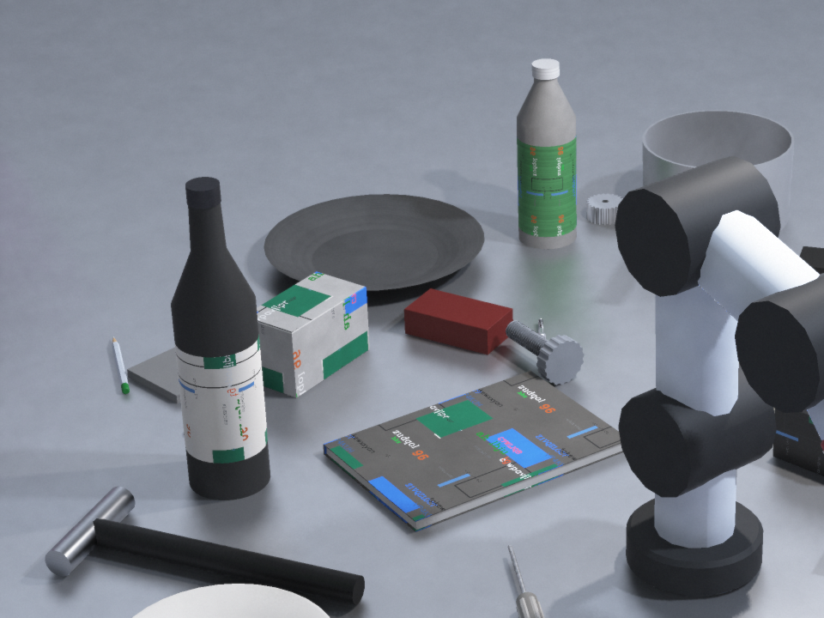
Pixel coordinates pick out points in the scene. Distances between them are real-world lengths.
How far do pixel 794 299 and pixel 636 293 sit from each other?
2.340 feet

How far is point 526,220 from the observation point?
239.8 cm

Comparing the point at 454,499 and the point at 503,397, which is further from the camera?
the point at 503,397

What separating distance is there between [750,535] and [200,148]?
1.109 metres

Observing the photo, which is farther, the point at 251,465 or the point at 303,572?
the point at 251,465

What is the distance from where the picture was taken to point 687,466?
1738 mm

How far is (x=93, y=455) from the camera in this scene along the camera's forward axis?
2.047m

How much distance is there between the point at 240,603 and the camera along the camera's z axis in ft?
5.895

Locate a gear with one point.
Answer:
[602,209]

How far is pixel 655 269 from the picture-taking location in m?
1.693

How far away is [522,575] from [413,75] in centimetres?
118.0

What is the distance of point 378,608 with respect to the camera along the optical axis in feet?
5.934

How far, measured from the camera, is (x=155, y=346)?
7.338 ft

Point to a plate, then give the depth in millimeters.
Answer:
[375, 240], 2430 millimeters

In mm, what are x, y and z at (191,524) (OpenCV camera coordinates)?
(-199, 194, 1935)

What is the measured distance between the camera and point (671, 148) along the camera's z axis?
8.197ft

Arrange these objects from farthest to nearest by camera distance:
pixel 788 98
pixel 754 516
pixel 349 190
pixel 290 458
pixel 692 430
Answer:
pixel 788 98, pixel 349 190, pixel 290 458, pixel 754 516, pixel 692 430

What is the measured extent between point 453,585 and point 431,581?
0.020m

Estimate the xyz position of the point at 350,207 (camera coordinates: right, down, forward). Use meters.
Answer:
(-0.071, -0.118, 2.479)
